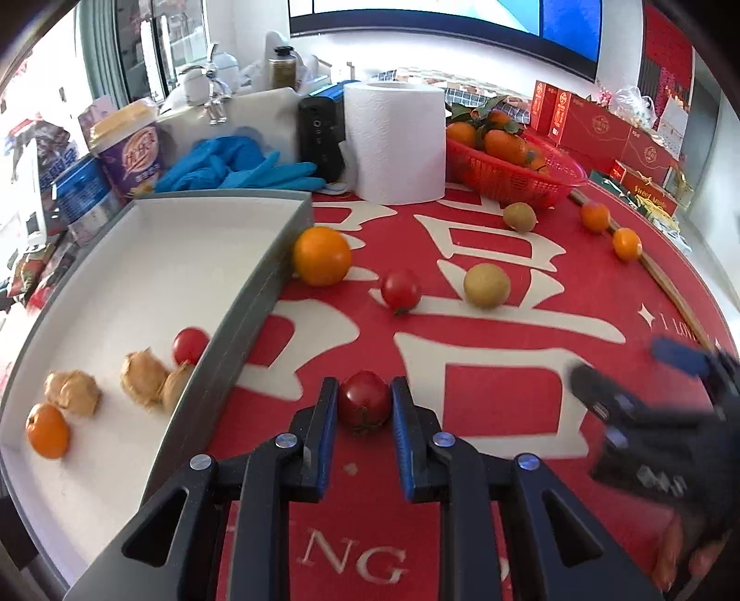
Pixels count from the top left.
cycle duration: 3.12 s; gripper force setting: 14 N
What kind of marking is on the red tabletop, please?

Large white characters and lettering

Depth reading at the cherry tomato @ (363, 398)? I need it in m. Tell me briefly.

Close to 0.107 m.

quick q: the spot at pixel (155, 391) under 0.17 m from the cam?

Yes.

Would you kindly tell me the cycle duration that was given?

The cycle duration is 3.12 s.

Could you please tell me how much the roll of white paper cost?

I can't tell its price from the photo.

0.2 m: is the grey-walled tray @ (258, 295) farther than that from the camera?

No.

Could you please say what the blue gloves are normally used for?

Protecting the hands

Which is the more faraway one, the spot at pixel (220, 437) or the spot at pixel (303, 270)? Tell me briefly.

The spot at pixel (303, 270) sits farther back.

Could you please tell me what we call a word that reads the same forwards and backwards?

A palindrome

